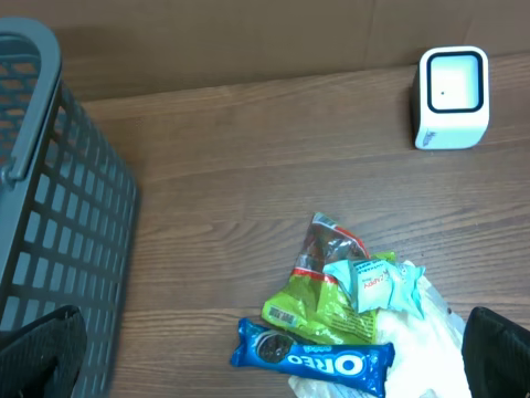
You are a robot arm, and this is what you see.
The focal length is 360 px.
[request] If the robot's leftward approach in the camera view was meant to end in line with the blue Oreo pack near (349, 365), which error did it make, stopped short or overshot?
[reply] Overshot
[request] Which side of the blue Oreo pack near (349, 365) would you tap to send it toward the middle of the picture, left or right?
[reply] Right
